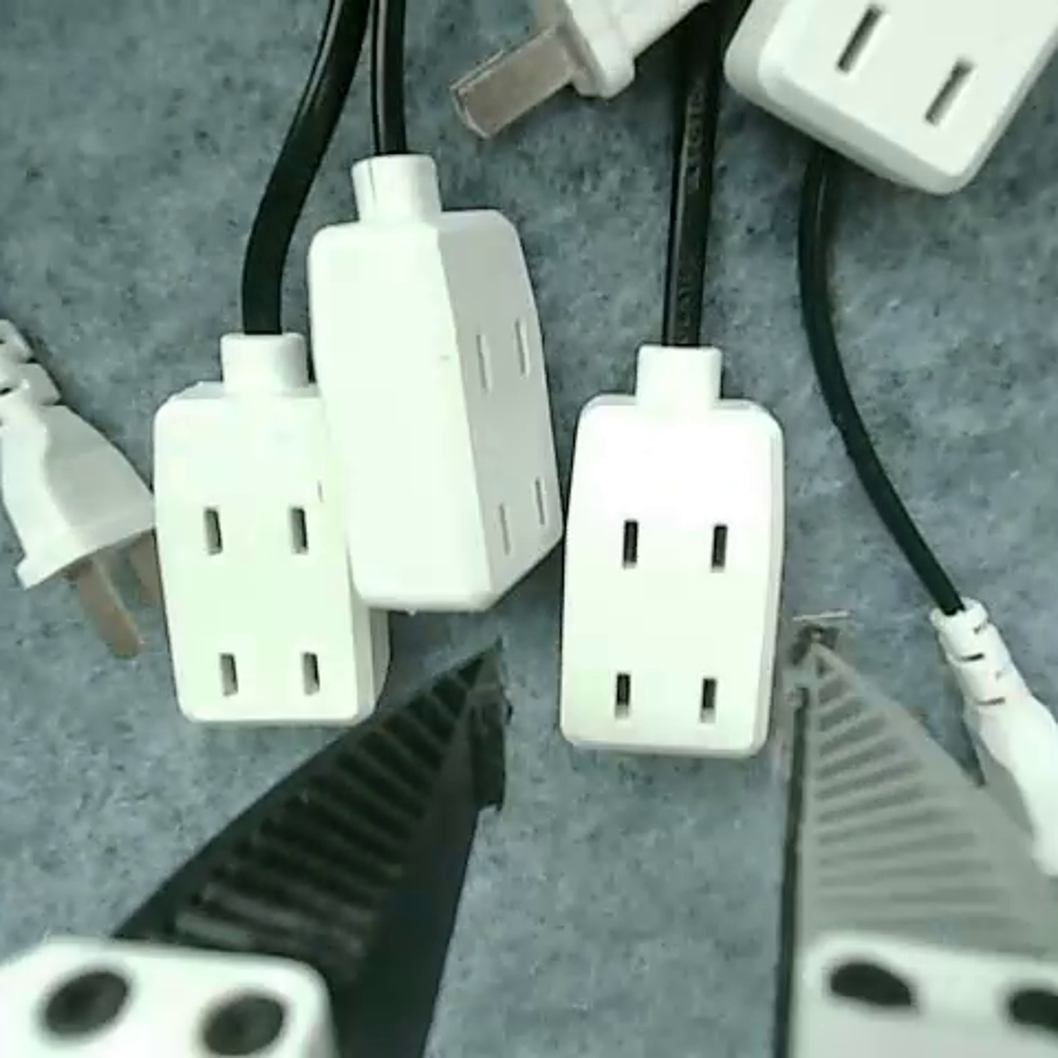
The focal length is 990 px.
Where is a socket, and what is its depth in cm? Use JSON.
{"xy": [671, 552], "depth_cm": 13.5}
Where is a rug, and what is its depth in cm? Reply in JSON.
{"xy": [9, 836], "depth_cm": 18.3}
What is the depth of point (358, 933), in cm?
8.3
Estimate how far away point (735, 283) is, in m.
0.14
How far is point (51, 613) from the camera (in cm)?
16.8
